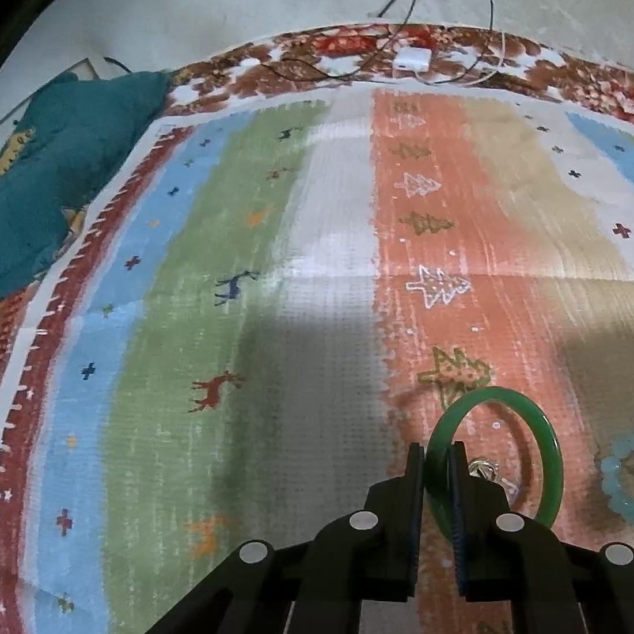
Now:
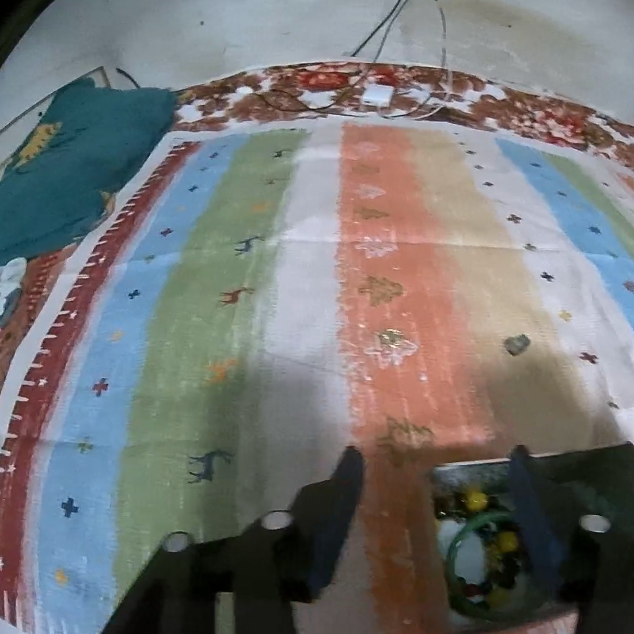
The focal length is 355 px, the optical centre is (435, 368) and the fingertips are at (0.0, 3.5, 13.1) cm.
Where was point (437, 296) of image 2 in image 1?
[545, 382]
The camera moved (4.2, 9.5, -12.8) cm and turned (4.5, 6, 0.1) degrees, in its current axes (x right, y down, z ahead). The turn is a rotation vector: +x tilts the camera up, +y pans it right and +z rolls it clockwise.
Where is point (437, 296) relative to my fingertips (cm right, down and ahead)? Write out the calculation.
Match in image 1: (545, 382)
Lens distortion: small
With the camera's turn undone = (545, 382) rotated by (-4.5, -6, -0.1) degrees = (506, 409)
Shift in y = 409 - 296 = 113 px
Pixels from centre = 409 - 368 = 41 px
Depth = (focal length · move down - pixels from centre · move ahead) / shift = (355 · 9.5 - 41 · (-12.8)) / 113 = (3372.5 - (-524.8)) / 113 = 3897.3 / 113 = 34.5 cm
Right of the camera ≈ 0.3 cm
Down from the camera ≈ -7.2 cm
From the fingertips = (right, down, depth) - fingertips = (0.3, -7.2, 34.5) - (0.0, 3.5, 13.1) = (0.3, -10.7, 21.4) cm
If I closed now, would that point be between the fingertips? no
